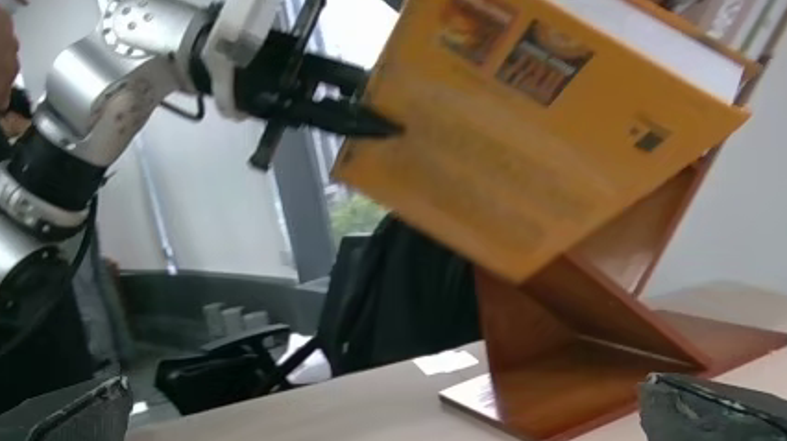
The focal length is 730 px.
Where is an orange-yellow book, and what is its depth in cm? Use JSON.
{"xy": [545, 93], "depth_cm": 38.6}
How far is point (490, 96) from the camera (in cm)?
40.1
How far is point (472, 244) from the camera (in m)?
0.51
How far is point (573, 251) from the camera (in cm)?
54.5
